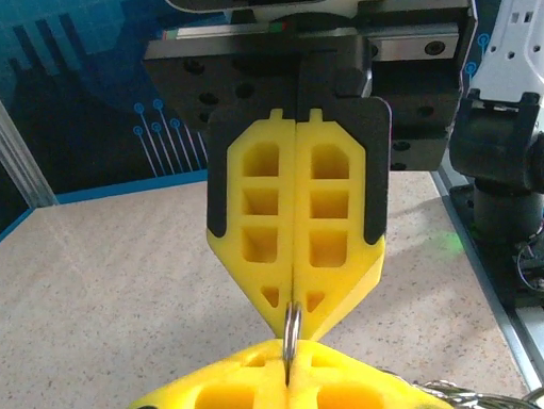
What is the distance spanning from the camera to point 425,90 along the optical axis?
0.14 meters

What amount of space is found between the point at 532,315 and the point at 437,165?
256mm

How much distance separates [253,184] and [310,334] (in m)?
0.04

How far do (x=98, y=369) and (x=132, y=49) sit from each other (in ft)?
1.66

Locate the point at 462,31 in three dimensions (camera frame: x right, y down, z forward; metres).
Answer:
(0.058, -0.052, 0.124)

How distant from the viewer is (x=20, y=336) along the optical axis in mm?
476

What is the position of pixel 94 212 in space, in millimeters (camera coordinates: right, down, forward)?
(-305, 14, 717)

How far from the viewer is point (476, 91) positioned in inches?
14.08

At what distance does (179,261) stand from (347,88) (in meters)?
0.45

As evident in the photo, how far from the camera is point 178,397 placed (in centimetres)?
6.7

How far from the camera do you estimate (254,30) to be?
0.425 ft

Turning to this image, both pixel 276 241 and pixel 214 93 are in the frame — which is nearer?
pixel 276 241

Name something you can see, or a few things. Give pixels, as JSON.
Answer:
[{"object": "keyring", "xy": [290, 330]}]

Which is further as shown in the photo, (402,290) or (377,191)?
(402,290)

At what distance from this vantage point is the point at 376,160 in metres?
0.11

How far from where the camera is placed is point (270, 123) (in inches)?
4.66

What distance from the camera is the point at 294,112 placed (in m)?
0.12

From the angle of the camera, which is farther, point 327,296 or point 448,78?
point 448,78
